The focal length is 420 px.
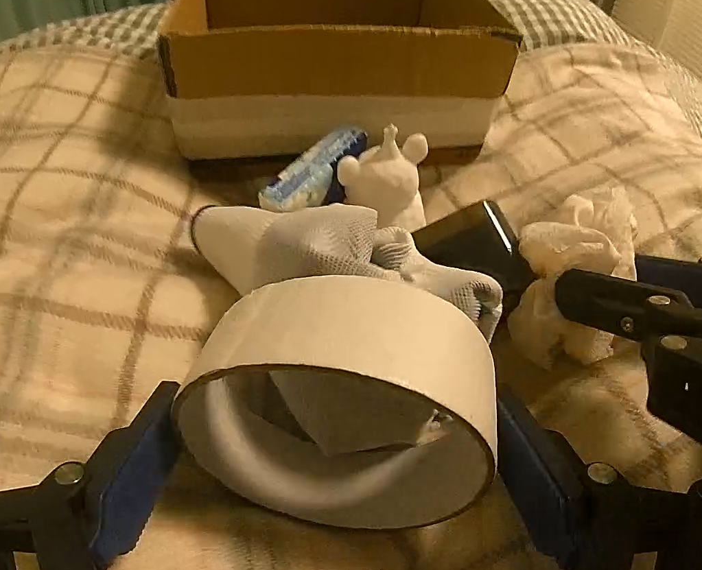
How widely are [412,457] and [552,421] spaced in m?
0.05

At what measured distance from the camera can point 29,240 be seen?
0.15 m

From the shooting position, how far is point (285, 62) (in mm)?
202

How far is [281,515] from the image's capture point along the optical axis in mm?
112

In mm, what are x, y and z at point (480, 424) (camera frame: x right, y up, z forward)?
(26, -28, 80)

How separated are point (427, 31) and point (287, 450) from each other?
21.4cm

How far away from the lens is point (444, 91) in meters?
0.23

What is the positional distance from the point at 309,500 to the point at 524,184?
0.717 ft

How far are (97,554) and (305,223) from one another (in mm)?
100

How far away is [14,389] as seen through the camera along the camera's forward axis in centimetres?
10.4

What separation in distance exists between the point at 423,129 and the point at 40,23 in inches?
69.70

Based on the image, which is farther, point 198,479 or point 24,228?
point 24,228

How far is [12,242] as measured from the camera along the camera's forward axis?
0.15 m

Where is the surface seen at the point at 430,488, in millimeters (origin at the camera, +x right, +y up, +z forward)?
(23, -58, 109)

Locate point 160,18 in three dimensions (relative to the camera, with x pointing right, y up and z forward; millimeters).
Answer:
(-198, 281, 346)

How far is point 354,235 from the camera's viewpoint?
0.12 metres

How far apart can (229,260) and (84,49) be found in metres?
0.27

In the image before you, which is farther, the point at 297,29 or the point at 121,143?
the point at 121,143

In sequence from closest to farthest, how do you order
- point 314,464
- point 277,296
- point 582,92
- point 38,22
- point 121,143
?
point 277,296, point 314,464, point 121,143, point 582,92, point 38,22

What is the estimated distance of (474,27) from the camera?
259 mm

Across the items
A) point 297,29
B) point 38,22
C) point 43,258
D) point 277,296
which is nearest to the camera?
point 277,296

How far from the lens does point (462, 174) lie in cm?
27.2

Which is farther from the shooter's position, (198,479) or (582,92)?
(582,92)
